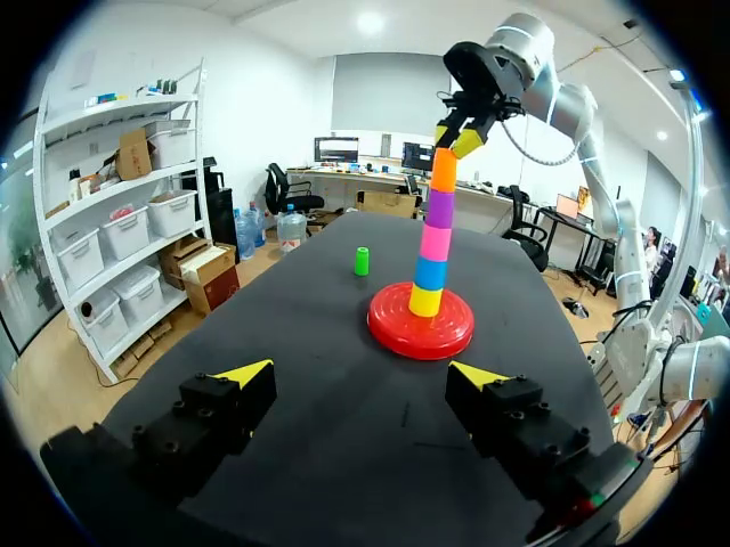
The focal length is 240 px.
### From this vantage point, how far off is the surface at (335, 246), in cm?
Roughly 65.3 cm.

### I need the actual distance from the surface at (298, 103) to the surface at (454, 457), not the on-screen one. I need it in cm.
Roughly 361.9 cm.

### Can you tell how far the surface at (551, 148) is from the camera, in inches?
Roughly 84.9 in.

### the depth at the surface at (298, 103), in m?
Roughly 2.514 m.

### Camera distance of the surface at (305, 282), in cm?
Roughly 48.0 cm.

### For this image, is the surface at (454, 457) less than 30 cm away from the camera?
Yes.

